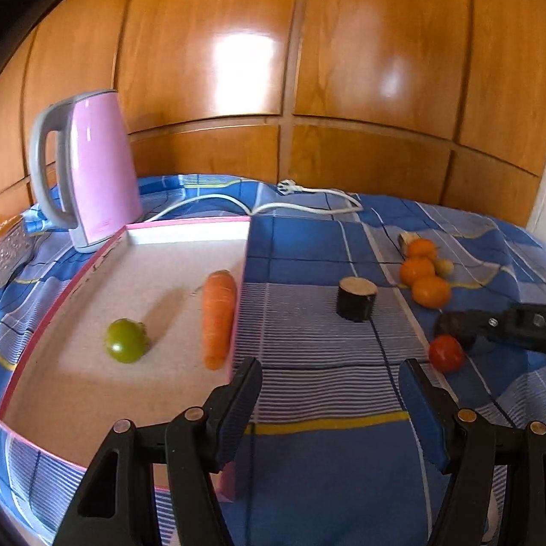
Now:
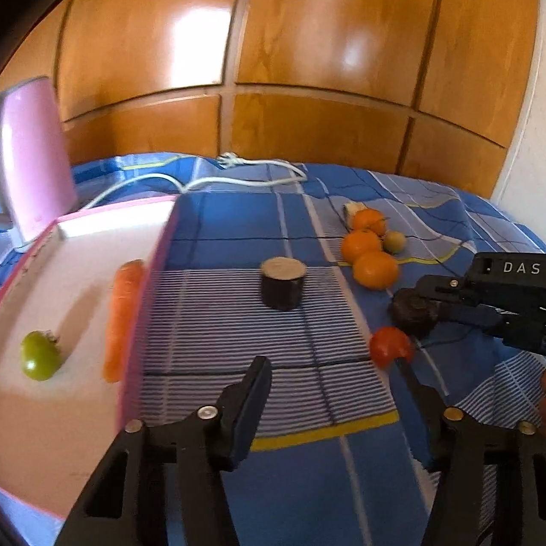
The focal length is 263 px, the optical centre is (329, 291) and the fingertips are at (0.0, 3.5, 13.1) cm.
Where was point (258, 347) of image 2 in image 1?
[337, 349]
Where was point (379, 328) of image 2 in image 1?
[436, 339]
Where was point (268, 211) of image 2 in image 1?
[333, 238]
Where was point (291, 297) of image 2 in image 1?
[364, 310]
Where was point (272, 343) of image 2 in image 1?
[349, 347]
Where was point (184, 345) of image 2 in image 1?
[272, 345]
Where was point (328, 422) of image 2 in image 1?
[399, 408]
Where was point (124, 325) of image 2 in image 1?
[224, 324]
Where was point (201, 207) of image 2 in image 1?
[272, 229]
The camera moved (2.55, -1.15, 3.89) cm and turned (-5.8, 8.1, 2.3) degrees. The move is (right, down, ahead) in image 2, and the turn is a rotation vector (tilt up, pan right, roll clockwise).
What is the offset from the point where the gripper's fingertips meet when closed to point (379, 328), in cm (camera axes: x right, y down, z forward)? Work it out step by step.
In image 1: (436, 339)
Lens distortion: too large to triangulate
Estimated depth ≈ 16.4 cm
Right of the camera = (x - centre x) × depth / focal length = (379 - 329) × 16.4 / 263 = 3.1 cm
Down from the camera = (y - centre y) × depth / focal length = (328 - 291) × 16.4 / 263 = 2.3 cm
From the fingertips = (right, down, depth) - fingertips = (3.1, 2.3, 16.4) - (0.0, 3.5, 13.1) = (3.1, -1.2, 3.3) cm
Is that point where the fingertips would close? no
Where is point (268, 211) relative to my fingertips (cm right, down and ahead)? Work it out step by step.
In image 1: (333, 238)
Lens distortion: too large to triangulate
Estimated depth ≈ 29.6 cm
Right of the camera ≈ -7.2 cm
Down from the camera ≈ -9.4 cm
From the fingertips = (right, down, depth) - fingertips = (-7.2, -9.4, 29.6) - (0.0, 3.5, 13.1) = (-7.2, -12.9, 16.5) cm
Is that point where the fingertips would close? no
